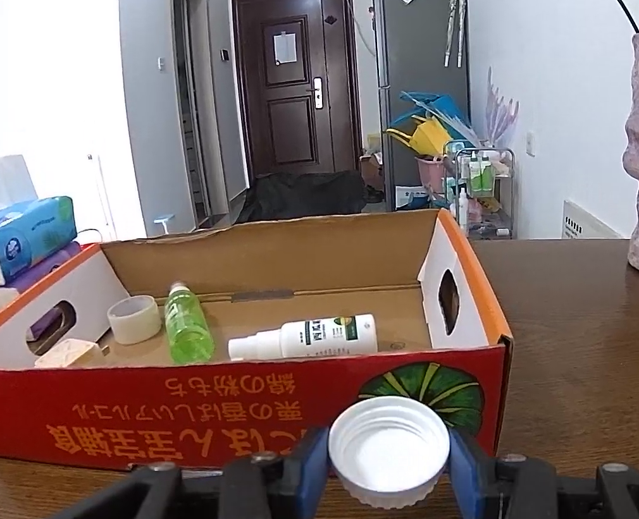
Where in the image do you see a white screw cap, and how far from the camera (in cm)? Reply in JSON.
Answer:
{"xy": [390, 451], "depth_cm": 12.9}

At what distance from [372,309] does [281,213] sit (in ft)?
4.59

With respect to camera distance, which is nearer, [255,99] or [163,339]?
[163,339]

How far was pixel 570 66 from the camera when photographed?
3.867 ft

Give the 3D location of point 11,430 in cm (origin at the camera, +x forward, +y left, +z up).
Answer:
(22.7, 19.2, -9.3)

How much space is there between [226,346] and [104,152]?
266.3 cm

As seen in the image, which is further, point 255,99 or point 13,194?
point 255,99

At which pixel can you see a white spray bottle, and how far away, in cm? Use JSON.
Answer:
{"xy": [303, 341], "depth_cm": 29.4}

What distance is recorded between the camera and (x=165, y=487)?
7.9cm

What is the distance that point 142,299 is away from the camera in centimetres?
40.0

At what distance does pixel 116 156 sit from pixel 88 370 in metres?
2.74

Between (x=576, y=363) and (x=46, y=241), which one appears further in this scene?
(x=46, y=241)

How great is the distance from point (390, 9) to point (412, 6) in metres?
0.14

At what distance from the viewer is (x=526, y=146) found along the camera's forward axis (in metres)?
1.69

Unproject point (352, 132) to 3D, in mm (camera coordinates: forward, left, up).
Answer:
(4586, -302, 1273)

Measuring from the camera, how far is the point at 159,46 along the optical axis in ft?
9.57

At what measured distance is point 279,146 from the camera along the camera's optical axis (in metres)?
4.71

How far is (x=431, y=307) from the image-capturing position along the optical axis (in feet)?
1.10

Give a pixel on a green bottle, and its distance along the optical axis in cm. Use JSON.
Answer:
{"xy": [187, 328], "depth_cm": 31.6}

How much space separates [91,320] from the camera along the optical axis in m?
0.38
